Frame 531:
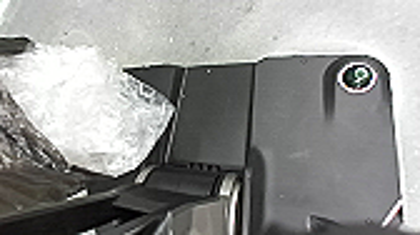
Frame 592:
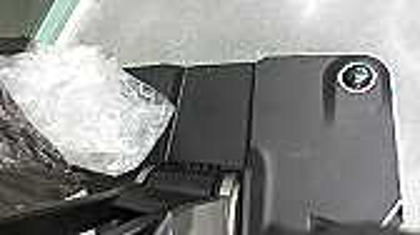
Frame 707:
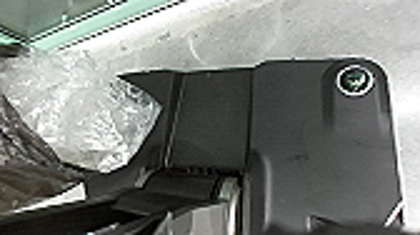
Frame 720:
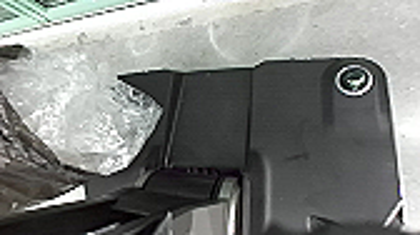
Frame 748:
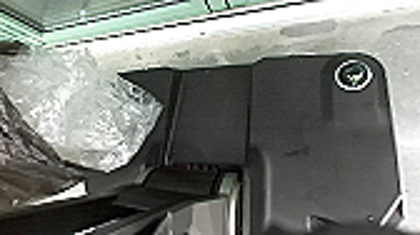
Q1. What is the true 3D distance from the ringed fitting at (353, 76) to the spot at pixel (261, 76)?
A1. 16.0 centimetres

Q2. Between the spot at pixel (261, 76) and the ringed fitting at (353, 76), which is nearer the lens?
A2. the ringed fitting at (353, 76)

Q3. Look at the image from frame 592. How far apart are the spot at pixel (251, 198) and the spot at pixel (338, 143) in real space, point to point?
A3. 17.0 centimetres

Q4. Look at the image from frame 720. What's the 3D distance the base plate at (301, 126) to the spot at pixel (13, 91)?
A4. 44.7 centimetres

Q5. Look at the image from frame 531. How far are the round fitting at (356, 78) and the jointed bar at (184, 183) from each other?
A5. 33.2 centimetres

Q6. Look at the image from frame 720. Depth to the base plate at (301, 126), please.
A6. 40.8 centimetres

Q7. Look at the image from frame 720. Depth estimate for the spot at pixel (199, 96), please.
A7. 54.5 centimetres

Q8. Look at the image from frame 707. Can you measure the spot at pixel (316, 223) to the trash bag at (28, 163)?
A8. 42.1 centimetres

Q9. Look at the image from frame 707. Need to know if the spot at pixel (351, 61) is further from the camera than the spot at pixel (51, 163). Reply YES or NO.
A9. YES

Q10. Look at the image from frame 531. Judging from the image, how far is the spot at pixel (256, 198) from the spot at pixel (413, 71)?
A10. 57.1 centimetres

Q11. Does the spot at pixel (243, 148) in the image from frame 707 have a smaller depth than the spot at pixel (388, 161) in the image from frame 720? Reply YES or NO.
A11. NO

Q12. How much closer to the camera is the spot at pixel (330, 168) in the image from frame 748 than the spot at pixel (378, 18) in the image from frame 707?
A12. 25.5 centimetres

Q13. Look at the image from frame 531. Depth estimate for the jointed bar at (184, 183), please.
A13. 36.7 centimetres

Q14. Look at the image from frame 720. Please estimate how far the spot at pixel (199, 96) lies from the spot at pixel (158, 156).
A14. 16.8 centimetres

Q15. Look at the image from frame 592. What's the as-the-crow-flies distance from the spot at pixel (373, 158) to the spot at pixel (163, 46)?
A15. 78.0 centimetres

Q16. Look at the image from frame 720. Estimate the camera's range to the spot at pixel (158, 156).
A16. 50.0 centimetres

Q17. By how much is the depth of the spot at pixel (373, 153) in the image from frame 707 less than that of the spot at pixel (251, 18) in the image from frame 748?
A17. 37.7 centimetres

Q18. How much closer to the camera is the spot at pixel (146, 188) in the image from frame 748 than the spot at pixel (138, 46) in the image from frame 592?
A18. 58.4 centimetres

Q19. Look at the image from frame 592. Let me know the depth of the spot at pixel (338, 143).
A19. 37.2 centimetres

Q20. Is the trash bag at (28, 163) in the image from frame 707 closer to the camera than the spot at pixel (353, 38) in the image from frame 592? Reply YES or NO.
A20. YES

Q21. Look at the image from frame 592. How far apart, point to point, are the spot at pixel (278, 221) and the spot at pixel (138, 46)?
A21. 84.5 centimetres

